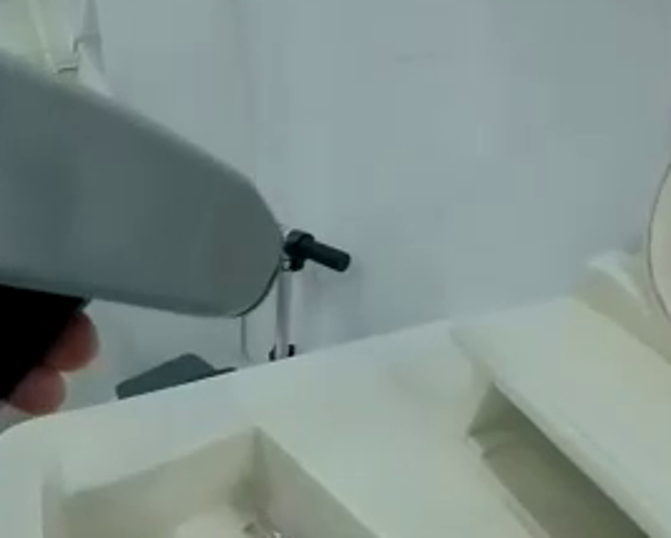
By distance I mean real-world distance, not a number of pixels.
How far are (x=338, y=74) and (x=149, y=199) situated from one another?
51.4 cm

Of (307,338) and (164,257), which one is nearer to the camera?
(164,257)

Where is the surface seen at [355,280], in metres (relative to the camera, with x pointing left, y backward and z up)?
(-0.027, -0.543, -0.015)

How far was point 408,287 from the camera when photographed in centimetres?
46.5

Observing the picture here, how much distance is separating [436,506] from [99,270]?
216mm

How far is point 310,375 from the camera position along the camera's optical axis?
294 mm

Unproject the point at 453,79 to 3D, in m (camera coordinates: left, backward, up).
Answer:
(-0.116, -0.382, 0.181)

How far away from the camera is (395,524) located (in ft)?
0.593

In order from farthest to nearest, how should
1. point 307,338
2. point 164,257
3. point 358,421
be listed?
point 307,338
point 358,421
point 164,257

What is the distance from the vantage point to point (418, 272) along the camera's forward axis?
450 mm

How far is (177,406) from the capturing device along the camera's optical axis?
24.4 centimetres

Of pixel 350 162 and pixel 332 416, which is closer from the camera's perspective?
pixel 332 416

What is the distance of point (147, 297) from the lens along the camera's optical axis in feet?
0.215

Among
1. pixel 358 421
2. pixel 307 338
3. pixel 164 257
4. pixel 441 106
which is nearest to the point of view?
pixel 164 257

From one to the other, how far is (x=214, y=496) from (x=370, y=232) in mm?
389

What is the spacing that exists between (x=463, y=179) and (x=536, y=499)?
11.20 inches

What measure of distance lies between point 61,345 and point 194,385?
0.198m

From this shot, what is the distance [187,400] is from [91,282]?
224mm

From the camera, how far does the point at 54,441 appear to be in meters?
0.194

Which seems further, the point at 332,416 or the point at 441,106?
the point at 441,106

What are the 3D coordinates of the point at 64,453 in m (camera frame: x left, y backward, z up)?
(0.177, -0.186, -0.115)

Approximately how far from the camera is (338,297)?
1.906 feet

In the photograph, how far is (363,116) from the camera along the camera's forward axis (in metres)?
0.492
